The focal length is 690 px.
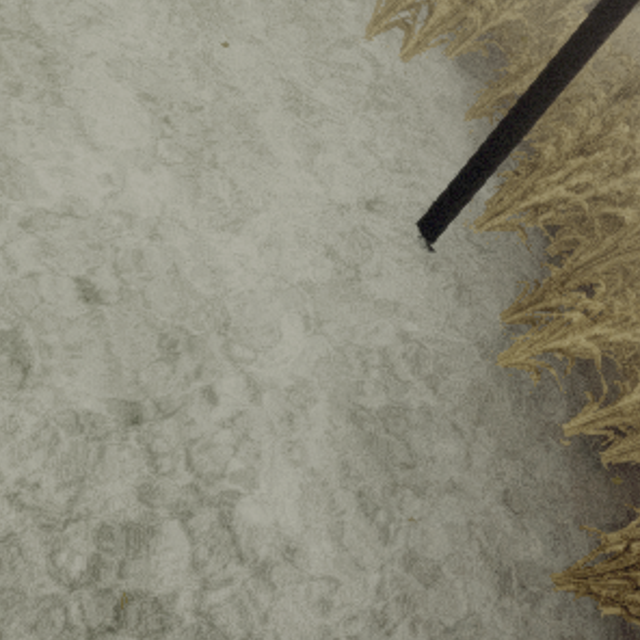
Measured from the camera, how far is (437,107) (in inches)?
373

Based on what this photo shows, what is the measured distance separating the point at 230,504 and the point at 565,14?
28.7 feet

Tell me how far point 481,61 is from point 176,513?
878 centimetres

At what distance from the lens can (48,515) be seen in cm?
432

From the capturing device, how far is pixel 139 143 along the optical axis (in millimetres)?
6009

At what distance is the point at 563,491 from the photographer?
7.53 meters

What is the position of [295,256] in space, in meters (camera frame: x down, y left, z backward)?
(-0.64, 0.27, -6.64)

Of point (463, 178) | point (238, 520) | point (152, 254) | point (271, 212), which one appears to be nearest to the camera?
point (238, 520)

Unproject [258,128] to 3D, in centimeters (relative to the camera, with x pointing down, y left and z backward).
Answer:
(-203, 67, -709)

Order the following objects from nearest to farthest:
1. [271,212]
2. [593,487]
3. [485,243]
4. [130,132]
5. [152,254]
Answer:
[152,254] < [130,132] < [271,212] < [593,487] < [485,243]

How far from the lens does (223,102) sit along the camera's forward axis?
6.93m

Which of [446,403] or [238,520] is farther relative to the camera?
[446,403]

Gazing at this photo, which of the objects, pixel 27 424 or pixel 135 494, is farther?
pixel 135 494

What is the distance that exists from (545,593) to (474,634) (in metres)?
1.02

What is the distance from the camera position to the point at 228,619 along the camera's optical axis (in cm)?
482

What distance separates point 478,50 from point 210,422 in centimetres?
829

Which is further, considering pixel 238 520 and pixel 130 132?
pixel 130 132

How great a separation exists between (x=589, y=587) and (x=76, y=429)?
14.4ft

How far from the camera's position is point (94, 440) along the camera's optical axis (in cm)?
470

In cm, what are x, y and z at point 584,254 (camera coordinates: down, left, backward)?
(-85, -309, -882)

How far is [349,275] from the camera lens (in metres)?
6.98

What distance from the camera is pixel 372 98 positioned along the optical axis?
8632 millimetres

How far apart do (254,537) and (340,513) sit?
84 centimetres
